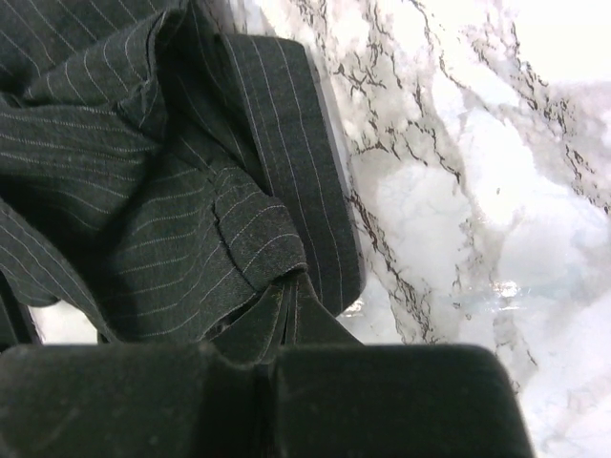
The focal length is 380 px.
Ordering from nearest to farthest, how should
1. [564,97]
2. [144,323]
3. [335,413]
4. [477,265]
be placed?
[335,413], [564,97], [477,265], [144,323]

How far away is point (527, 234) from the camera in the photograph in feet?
0.553

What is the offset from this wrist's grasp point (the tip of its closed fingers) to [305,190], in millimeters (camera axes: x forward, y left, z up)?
(40, -5, 40)

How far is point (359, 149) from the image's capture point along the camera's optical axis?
18.7cm

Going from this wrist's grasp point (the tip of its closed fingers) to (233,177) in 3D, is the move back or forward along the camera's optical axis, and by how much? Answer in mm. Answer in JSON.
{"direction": "forward", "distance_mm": 40}

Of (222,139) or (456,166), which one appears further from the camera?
(222,139)

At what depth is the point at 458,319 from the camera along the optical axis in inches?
7.42

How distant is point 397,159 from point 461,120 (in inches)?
1.30

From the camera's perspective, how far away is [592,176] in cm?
15.5

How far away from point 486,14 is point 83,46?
7.90 inches

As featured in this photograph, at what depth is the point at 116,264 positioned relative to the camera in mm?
212

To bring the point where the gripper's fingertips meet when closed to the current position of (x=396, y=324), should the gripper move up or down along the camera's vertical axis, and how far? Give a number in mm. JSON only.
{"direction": "down", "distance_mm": 31}

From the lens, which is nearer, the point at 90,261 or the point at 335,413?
the point at 335,413

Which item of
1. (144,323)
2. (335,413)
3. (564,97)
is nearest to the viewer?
(335,413)

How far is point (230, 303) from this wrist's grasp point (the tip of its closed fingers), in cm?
2.8

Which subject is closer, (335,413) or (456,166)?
(335,413)

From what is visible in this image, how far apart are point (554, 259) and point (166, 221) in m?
0.191

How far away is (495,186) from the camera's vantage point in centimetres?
16.9

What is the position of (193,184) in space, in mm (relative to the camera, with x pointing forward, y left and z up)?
(199, 61, 25)

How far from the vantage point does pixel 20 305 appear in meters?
0.318

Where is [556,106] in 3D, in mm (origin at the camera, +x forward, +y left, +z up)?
(154, -103, 52)

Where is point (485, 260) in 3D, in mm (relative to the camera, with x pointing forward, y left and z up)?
(178, -84, -14)

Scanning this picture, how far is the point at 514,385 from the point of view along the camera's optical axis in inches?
7.30

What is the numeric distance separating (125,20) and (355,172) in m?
0.145

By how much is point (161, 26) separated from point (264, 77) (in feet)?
0.172

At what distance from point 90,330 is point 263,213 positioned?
0.220 m

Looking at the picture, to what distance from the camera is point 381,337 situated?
0.206m
